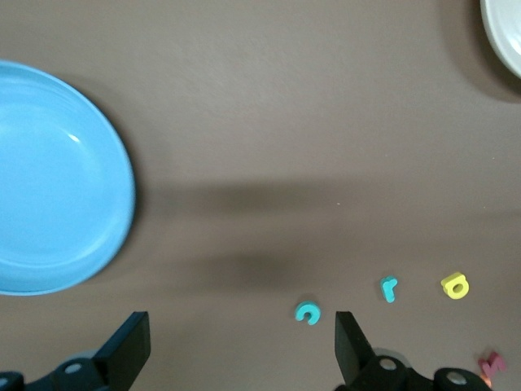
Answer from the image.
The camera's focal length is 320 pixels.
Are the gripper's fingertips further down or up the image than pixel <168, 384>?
up
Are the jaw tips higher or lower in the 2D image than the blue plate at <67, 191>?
lower
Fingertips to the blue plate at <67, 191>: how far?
~8.7 inches
